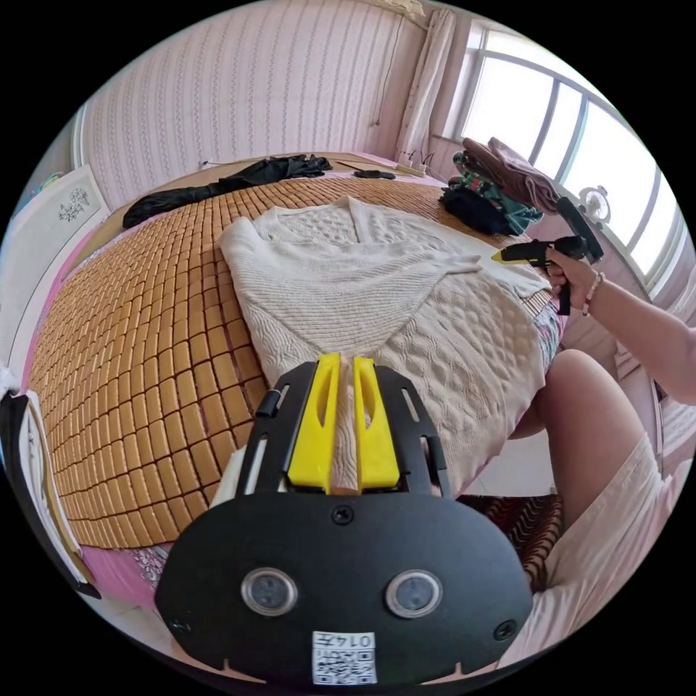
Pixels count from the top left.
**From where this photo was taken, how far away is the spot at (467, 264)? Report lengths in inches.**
About 17.2 inches

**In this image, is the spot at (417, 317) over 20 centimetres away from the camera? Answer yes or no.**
Yes

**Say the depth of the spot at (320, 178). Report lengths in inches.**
About 31.0 inches

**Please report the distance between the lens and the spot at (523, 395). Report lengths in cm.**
About 28.6 centimetres

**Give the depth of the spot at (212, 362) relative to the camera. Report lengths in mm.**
About 241 millimetres

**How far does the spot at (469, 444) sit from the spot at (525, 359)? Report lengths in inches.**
About 8.9 inches

